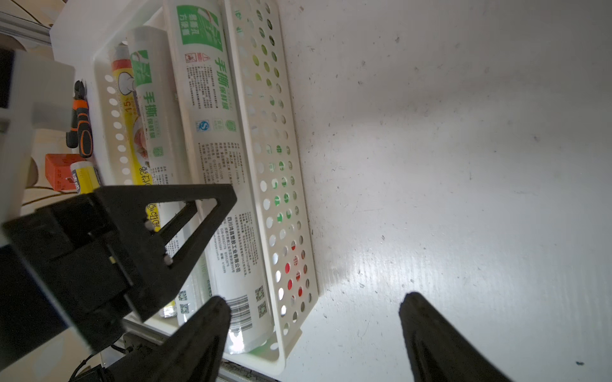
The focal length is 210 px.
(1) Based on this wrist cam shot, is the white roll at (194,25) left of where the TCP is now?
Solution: Yep
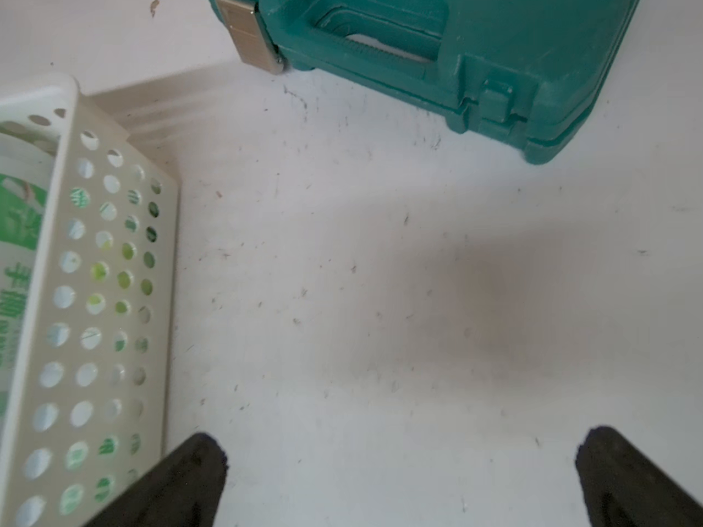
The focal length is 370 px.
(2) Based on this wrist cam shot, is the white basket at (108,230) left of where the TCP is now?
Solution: Yep
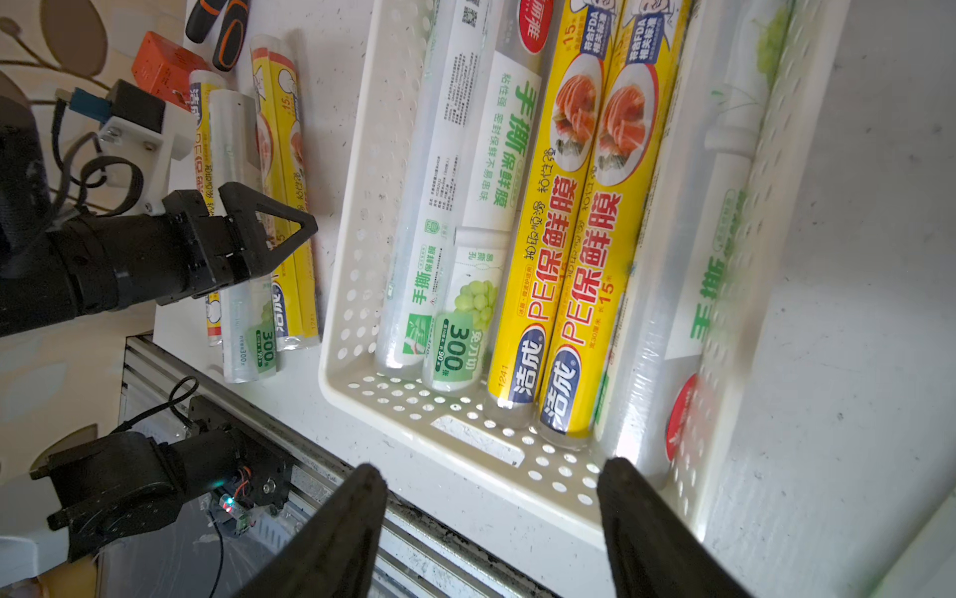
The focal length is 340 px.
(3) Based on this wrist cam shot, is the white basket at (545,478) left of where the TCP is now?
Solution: Nope
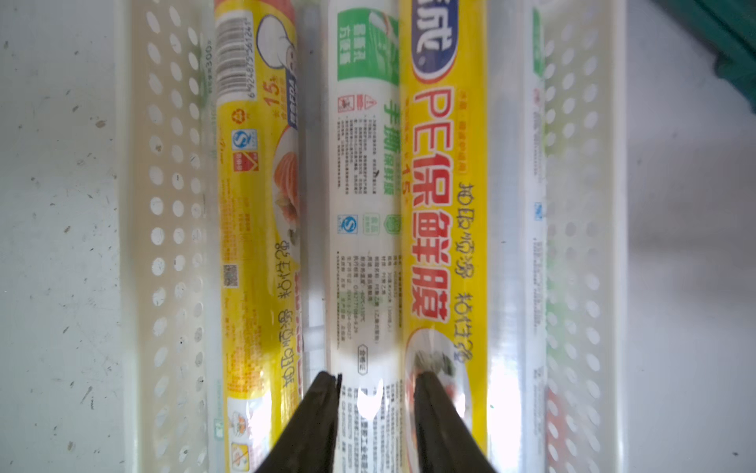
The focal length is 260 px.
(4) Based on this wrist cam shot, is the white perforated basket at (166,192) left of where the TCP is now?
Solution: Yep
